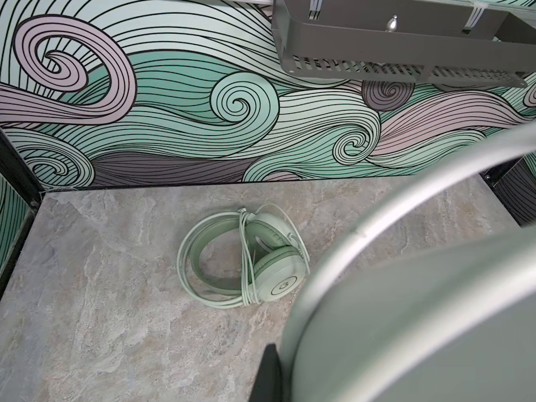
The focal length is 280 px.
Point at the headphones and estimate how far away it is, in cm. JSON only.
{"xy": [275, 256], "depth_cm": 46.4}
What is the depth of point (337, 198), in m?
0.69
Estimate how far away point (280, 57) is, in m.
0.37
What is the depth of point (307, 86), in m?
0.56
